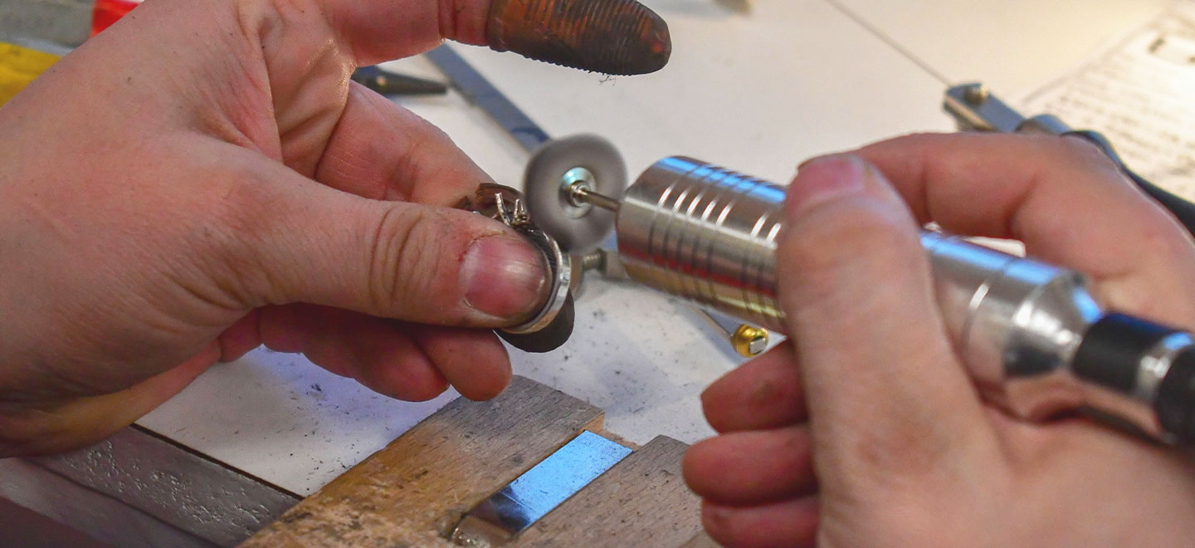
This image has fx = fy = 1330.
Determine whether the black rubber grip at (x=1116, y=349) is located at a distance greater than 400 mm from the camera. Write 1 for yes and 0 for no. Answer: 0
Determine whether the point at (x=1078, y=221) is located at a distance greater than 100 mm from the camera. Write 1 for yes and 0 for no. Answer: 1
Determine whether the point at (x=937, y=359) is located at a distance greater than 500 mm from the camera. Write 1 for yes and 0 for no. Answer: 0
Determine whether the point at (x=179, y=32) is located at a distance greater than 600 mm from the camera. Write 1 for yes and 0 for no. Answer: 0
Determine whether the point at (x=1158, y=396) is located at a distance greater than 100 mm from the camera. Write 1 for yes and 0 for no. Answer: 1
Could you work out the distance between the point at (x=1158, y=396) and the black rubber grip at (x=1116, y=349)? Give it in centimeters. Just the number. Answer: 0.9
